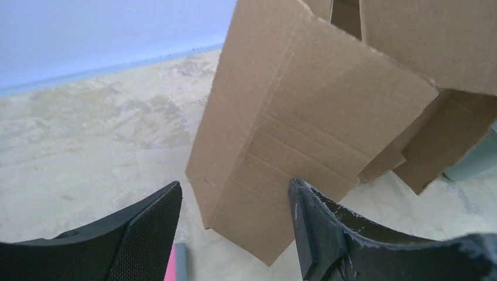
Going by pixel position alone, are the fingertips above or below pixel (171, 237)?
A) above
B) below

A

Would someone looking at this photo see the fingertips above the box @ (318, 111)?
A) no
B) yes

A

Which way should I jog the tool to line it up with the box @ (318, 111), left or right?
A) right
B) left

A

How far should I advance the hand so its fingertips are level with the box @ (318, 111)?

1.8 centimeters

